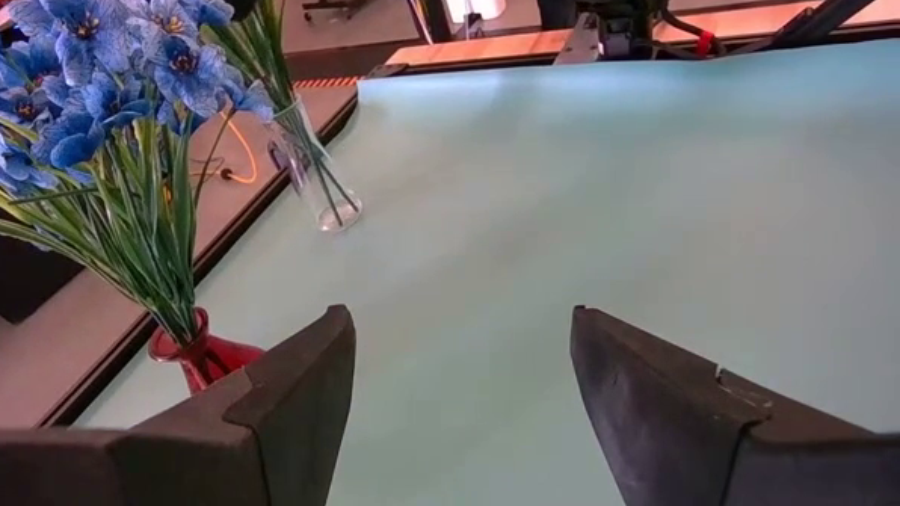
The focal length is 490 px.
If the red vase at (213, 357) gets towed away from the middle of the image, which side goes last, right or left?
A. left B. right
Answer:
B. right
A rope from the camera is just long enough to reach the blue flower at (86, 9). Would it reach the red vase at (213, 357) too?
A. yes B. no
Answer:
B. no
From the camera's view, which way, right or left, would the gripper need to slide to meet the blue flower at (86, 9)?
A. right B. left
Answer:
B. left
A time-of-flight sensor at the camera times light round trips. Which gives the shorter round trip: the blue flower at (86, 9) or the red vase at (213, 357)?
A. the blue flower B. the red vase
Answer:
A. the blue flower
